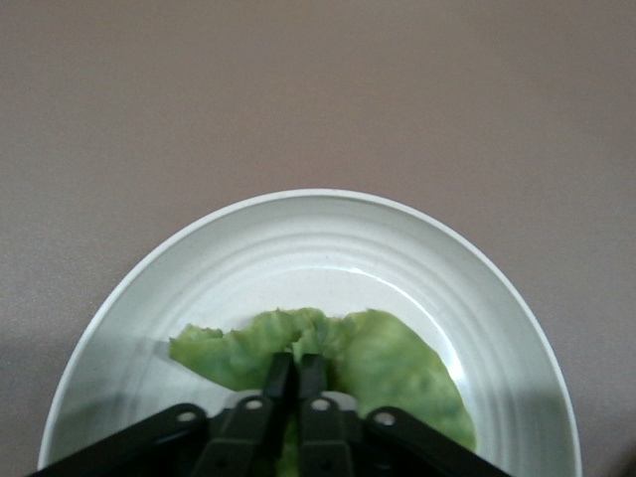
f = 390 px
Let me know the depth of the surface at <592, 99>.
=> About 23.7 cm.
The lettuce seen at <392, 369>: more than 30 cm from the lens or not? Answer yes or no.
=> No.
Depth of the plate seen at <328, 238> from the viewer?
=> About 17.6 cm.
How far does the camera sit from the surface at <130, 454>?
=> About 9.6 cm.
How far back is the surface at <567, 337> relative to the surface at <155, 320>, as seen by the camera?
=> About 3.5 cm.
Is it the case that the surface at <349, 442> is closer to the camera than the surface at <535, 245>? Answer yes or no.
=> Yes.
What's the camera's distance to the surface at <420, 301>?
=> About 18.0 cm.
